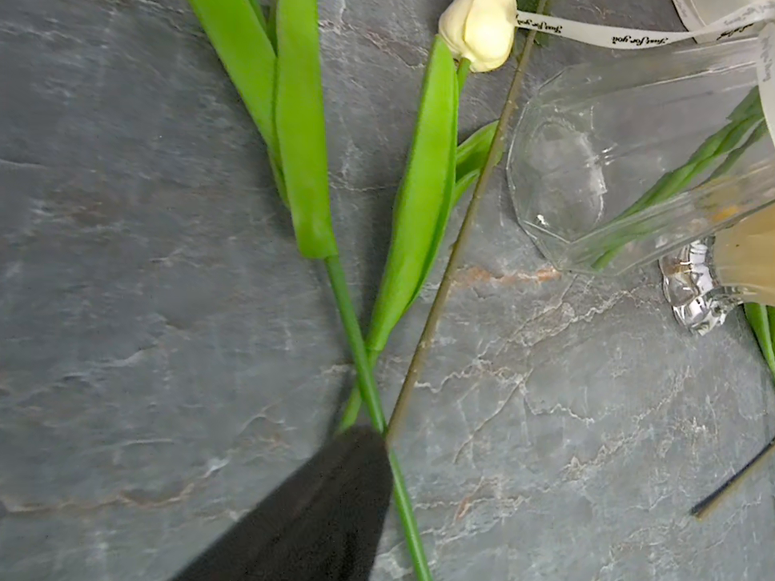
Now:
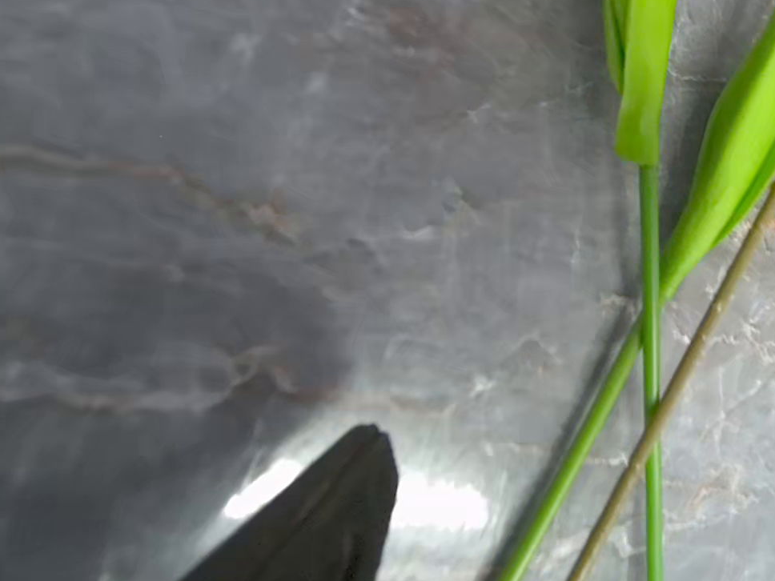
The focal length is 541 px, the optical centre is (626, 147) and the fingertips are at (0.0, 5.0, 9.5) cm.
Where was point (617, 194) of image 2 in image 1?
[319, 287]
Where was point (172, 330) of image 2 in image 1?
out of view
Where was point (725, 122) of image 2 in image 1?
[397, 212]
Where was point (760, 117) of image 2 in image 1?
[418, 201]
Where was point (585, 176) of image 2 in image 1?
[284, 281]
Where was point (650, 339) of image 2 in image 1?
[367, 390]
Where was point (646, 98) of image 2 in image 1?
[313, 211]
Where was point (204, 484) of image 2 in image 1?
out of view
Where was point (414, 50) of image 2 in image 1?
[101, 226]
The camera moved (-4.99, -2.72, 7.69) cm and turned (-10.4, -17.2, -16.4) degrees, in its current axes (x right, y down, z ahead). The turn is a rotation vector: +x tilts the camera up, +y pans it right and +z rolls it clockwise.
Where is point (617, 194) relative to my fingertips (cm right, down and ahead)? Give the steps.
Same point in image 1: (319, 287)
Lens distortion: small
Corrected for the turn = (319, 287) rotated by (10.4, 17.2, 16.4) degrees = (499, 118)
Shift in x = 499 - 617 = -118 px
Pixels from centre = 499 - 626 = -127 px
Depth = (focal length * move right - pixels from centre * move ahead) / shift = (541 * (-4.99) - (-127) * 7.69) / (-118) = (-2699.59 - (-976.63)) / (-118) = -1722.96 / (-118) = 14.6 cm
Right of the camera = (x - centre x) * depth / focal length = (617 - 626) * 14.6 / 541 = -0.2 cm
Down from the camera = (y - centre y) * depth / focal length = (194 - 147) * 14.6 / 541 = 1.3 cm
From the fingertips = (right, down, depth) - fingertips = (-0.2, 1.3, 14.6) - (0.0, 5.0, 9.5) = (-0.2, -3.7, 5.1) cm
Between the fingers? no
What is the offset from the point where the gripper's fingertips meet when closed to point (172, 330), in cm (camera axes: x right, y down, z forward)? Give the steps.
Same point in image 1: out of view, so can't triangulate
Depth ≈ 9.0 cm
Right of the camera ≈ -7.6 cm
Down from the camera ≈ 2.9 cm
From the fingertips = (right, down, depth) - fingertips = (-7.6, 2.9, 9.0) - (0.0, 5.0, 9.5) = (-7.6, -2.1, -0.5) cm
Between the fingers? no
